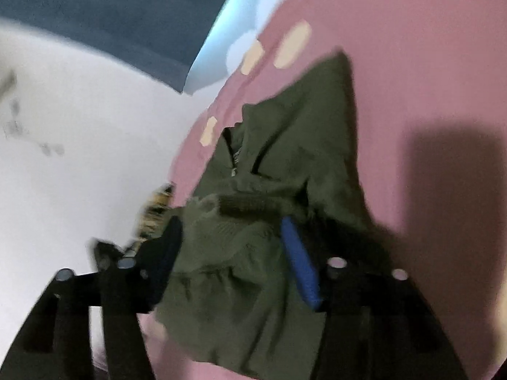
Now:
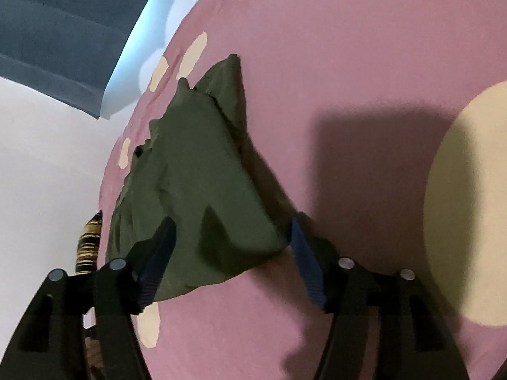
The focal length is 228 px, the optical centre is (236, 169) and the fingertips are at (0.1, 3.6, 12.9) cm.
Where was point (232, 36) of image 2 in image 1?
[336, 30]
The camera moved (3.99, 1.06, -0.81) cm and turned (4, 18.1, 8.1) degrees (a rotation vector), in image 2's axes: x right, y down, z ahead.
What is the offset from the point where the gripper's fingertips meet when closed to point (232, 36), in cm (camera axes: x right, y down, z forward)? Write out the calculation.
Match in image 1: (336, 30)
Lens distortion: too large to triangulate
Depth by eye ≈ 27.2 cm
Right of the camera ≈ -0.5 cm
Down from the camera ≈ -18.1 cm
Offset = (right, down, depth) - fingertips = (-0.5, -18.1, 27.2) - (0.1, 3.6, 12.9) = (-0.6, -21.7, 14.3) cm
Between the fingers? no
